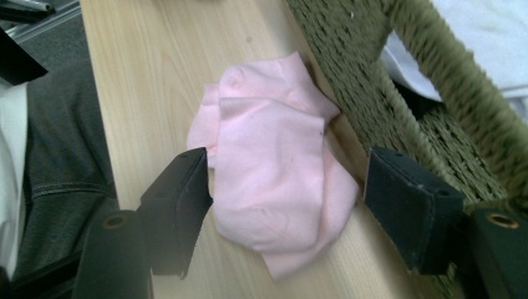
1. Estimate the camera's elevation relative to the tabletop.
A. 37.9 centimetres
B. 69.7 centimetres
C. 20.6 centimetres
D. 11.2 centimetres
C
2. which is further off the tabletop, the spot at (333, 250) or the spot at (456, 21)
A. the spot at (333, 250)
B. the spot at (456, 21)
B
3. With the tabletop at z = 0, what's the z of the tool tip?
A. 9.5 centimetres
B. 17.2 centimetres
A
